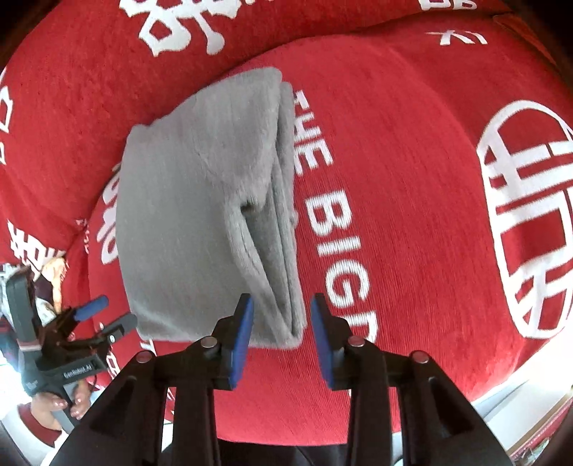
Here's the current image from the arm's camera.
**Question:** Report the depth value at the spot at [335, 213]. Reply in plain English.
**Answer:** Along the camera's viewing axis, the spot at [335, 213] is 16.8 cm out.

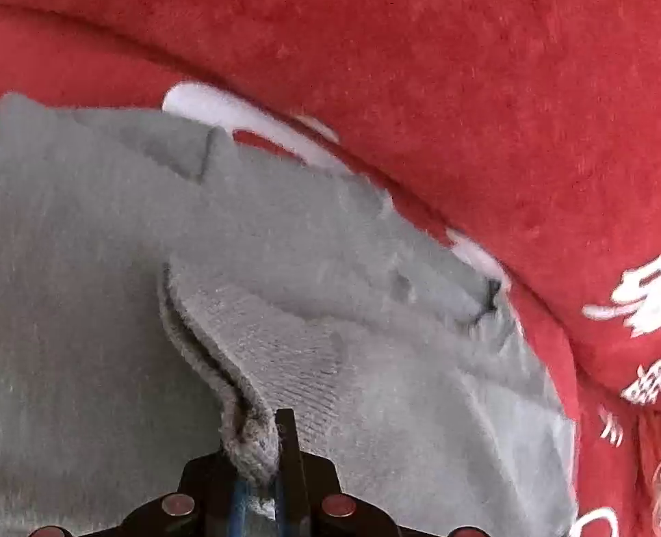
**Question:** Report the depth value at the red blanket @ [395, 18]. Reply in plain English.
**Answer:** Along the camera's viewing axis, the red blanket @ [395, 18] is 14.8 cm out.

